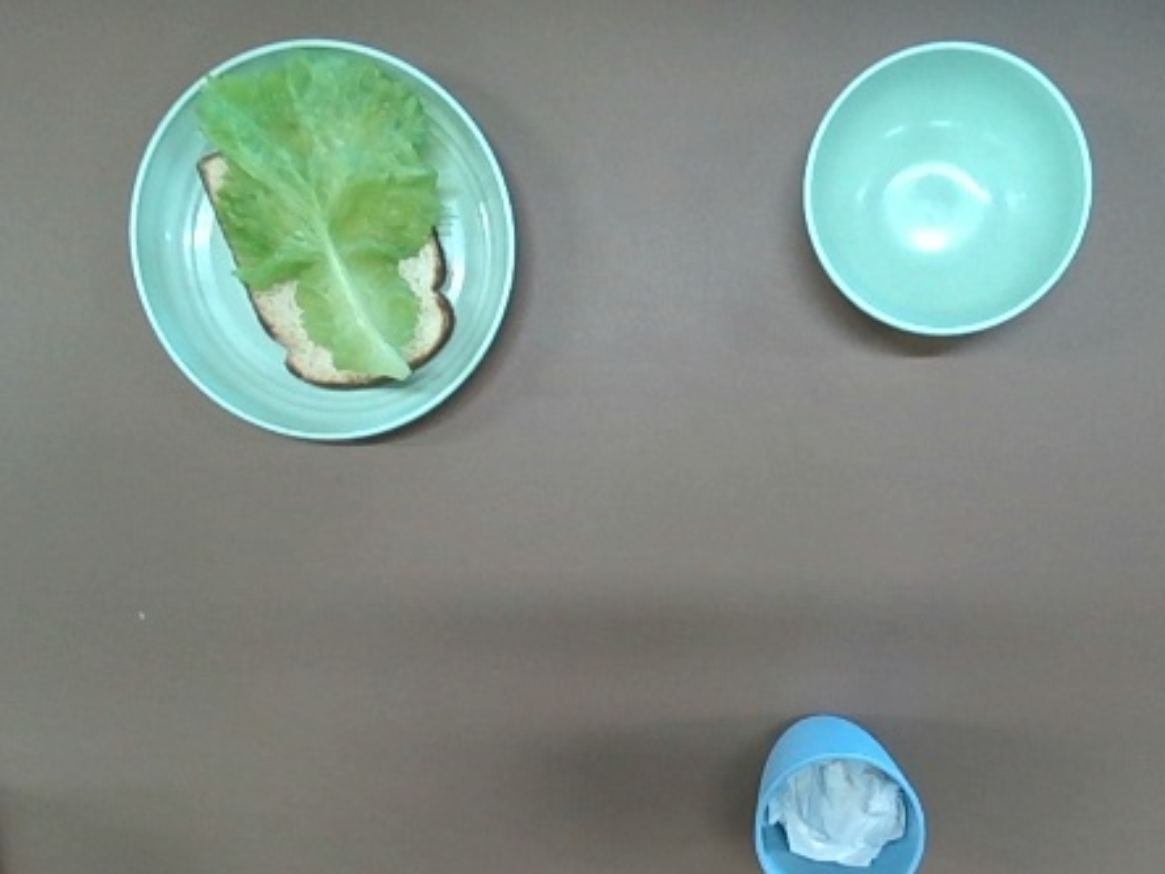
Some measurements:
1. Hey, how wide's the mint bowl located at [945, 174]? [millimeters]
136 millimeters
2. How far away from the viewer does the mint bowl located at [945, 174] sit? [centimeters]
51.5 centimeters
